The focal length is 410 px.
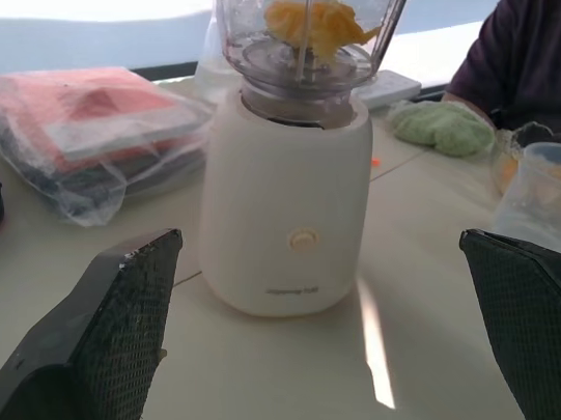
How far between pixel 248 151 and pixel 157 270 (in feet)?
0.582

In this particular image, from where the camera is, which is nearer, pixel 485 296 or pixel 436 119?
pixel 485 296

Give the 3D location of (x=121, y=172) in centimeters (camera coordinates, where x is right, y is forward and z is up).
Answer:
(-14.3, 36.9, 3.4)

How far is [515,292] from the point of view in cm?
7.9

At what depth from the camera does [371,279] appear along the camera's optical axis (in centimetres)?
36.5

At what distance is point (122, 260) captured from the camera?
0.073 metres

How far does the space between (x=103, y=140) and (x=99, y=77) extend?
0.581 feet

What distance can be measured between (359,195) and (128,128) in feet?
0.803

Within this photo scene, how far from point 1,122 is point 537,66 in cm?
85.4

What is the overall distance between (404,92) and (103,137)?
0.556 meters

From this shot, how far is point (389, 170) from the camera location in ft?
1.749

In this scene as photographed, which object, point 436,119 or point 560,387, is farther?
point 436,119

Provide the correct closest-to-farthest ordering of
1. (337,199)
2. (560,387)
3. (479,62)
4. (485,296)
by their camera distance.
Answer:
(560,387) → (485,296) → (337,199) → (479,62)

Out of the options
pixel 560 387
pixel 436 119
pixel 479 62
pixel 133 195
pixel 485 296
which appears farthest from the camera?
pixel 479 62

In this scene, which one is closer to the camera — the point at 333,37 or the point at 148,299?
the point at 148,299

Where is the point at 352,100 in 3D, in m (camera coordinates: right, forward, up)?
(0.051, 0.296, 0.080)

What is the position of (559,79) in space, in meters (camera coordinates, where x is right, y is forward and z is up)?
(0.502, 0.726, 0.236)

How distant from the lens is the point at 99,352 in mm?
60

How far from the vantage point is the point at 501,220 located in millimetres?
449

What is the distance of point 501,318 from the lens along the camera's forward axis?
0.085m

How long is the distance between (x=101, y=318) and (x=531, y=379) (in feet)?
0.249

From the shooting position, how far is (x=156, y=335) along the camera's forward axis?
8.3cm

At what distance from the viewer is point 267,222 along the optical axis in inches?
10.59
